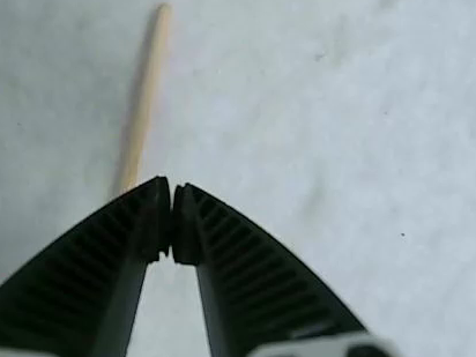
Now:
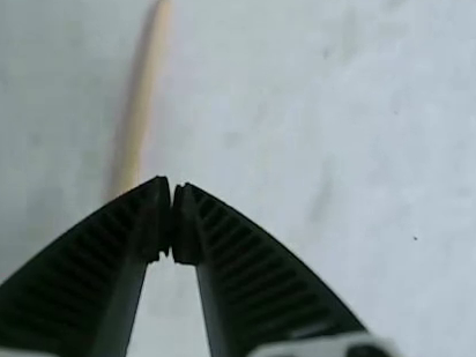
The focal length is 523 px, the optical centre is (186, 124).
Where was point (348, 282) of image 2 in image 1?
[341, 277]
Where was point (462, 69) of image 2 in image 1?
[452, 71]
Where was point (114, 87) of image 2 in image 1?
[116, 91]
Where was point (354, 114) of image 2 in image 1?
[346, 116]
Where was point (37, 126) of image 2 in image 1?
[42, 129]
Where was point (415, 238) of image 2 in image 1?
[405, 236]
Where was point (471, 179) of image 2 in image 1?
[461, 177]
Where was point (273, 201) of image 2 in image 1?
[268, 200]
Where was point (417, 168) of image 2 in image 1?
[408, 167]
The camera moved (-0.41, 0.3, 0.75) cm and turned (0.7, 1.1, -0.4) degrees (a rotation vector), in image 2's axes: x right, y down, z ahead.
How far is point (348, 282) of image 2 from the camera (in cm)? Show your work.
Same point in image 1: (341, 277)
Lens distortion: small
With the camera's turn undone = (341, 277) rotated by (-0.7, -1.1, 0.4) degrees = (330, 284)
Disparity in x = 330 - 348 = -18 px
Pixels from centre = 330 - 186 = 144 px
Depth = (focal length * move right - pixels from centre * move ahead) / disparity = (523 * (-0.41) - 144 * 0.75) / (-18) = (-214.43 - 108) / (-18) = -322.43 / (-18) = 17.9 cm
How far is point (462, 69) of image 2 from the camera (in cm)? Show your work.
Same point in image 1: (452, 71)
Lens distortion: small
With the camera's turn undone = (452, 71) rotated by (-0.7, -1.1, 0.4) degrees = (440, 80)
Disparity in x = 440 - 462 = -22 px
Pixels from centre = 440 - 186 = 254 px
Depth = (focal length * move right - pixels from centre * move ahead) / disparity = (523 * (-0.41) - 254 * 0.75) / (-22) = (-214.43 - 190.5) / (-22) = -404.93 / (-22) = 18.4 cm
